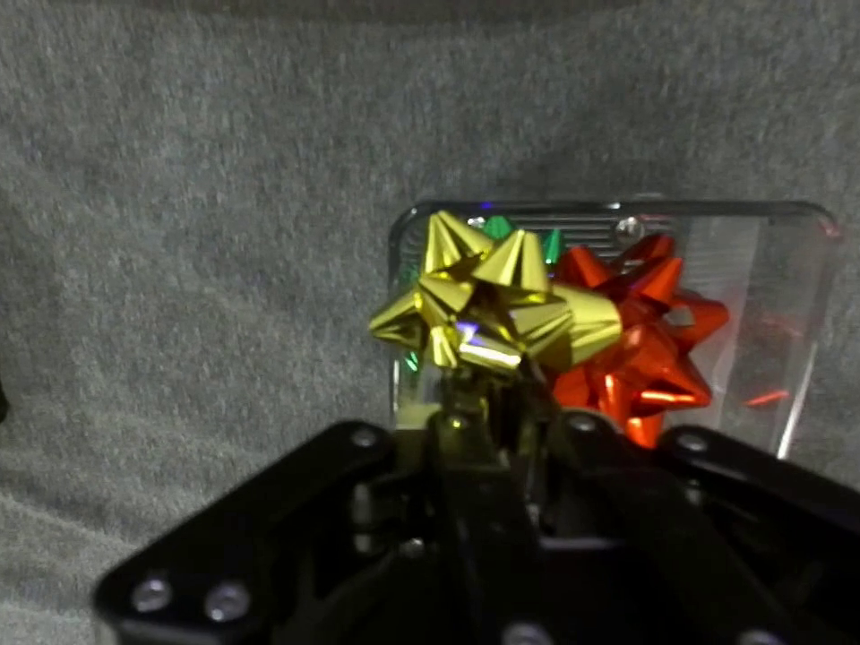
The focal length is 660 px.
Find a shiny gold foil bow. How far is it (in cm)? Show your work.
Pixel: (485, 316)
Opposite edges: (422, 269), (596, 352)
Apparent size = sqrt((596 - 422)**2 + (352 - 269)**2) = 193 px
Actual size ~ 4.6 cm
Depth = focal length * actual size / apparent size = 660 * 4.6 / 193 = 15.7 cm
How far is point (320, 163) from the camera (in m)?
0.23
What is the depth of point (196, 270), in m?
0.25
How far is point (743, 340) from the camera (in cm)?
24.1
